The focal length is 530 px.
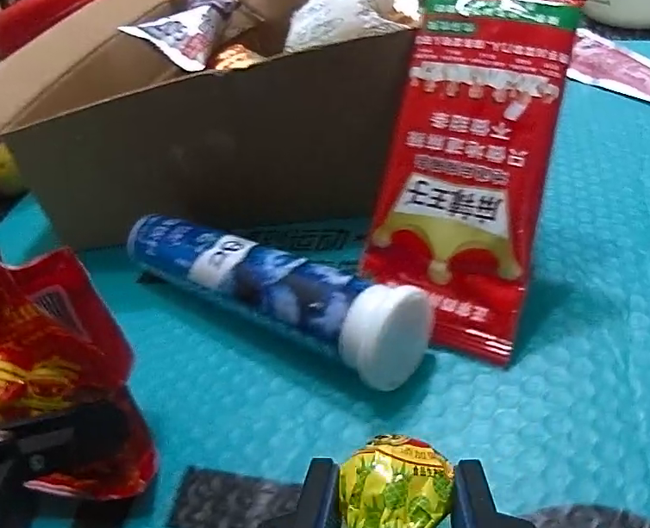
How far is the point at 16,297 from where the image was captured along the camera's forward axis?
0.156 meters

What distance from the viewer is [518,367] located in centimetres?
15.9

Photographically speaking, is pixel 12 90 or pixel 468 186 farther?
pixel 12 90

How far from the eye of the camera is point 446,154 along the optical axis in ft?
0.547

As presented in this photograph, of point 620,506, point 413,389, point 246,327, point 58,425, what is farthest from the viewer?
point 246,327

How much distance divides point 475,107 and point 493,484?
115mm

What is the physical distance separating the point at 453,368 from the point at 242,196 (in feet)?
0.427

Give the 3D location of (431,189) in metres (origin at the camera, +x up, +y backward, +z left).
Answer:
(0.025, -0.170, -0.034)

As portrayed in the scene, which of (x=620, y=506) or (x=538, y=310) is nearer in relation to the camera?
(x=620, y=506)

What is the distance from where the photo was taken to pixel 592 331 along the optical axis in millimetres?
161

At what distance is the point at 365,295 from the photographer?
15.7cm

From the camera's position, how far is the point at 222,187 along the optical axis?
9.52 inches

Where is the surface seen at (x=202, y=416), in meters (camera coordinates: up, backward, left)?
(-0.051, -0.175, 0.043)

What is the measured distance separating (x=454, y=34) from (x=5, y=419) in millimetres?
197

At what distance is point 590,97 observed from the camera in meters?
0.284

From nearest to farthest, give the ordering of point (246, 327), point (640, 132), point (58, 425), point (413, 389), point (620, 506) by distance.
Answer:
1. point (620, 506)
2. point (58, 425)
3. point (413, 389)
4. point (246, 327)
5. point (640, 132)

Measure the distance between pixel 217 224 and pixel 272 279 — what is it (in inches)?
3.74

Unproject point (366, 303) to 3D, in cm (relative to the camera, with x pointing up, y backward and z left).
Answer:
(-1.2, -15.5, -1.2)

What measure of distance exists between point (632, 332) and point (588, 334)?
16mm

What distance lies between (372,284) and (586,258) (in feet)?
0.297

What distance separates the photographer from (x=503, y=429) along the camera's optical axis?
143 millimetres

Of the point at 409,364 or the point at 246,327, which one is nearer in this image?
the point at 409,364

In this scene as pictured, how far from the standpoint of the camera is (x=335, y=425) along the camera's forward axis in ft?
0.523
